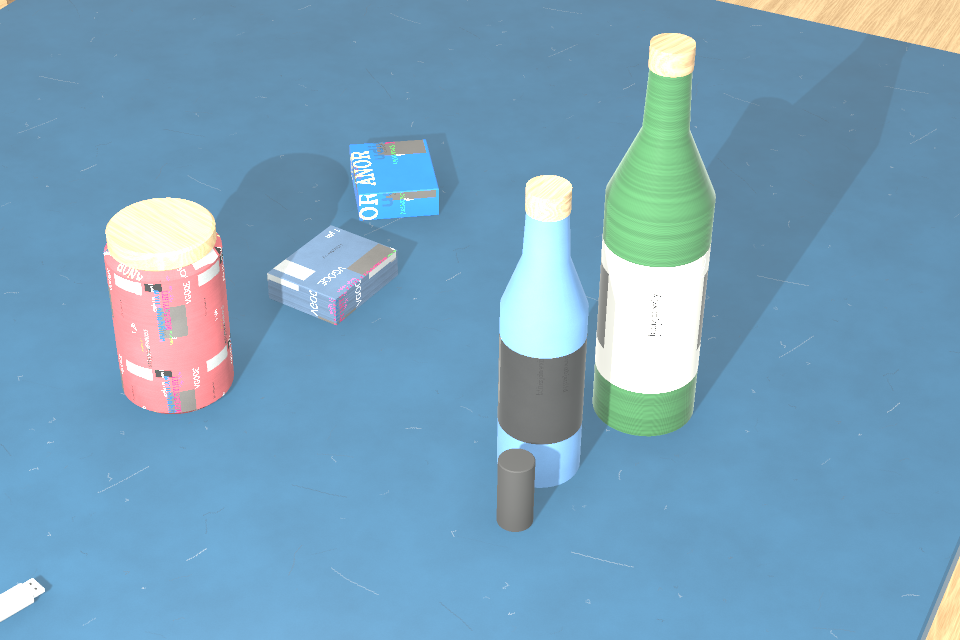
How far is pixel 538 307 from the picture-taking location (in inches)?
45.21

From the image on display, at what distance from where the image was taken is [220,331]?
1.275m

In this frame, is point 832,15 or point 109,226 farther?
point 832,15

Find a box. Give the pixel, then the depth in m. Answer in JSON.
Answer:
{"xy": [333, 274], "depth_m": 1.400}

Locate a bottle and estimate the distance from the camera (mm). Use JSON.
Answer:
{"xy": [655, 259], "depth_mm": 1189}

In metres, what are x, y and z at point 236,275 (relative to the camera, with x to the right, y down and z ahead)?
(-0.202, -0.037, 1.444)

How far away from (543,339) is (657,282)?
0.099m

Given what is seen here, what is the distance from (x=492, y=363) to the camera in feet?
4.430

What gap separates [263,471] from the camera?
1245 millimetres

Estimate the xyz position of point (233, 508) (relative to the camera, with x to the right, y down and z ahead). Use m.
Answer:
(-0.172, 0.131, 1.213)

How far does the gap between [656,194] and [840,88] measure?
2.021ft

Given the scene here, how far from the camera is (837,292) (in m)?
1.433

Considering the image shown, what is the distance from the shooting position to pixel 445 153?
5.276ft

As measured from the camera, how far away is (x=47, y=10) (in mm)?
1840

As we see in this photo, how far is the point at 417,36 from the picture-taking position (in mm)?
1800

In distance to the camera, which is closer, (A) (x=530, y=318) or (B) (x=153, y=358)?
(A) (x=530, y=318)

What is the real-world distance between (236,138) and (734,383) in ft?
1.833

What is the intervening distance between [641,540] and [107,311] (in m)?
0.487

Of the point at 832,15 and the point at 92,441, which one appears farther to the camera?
the point at 832,15
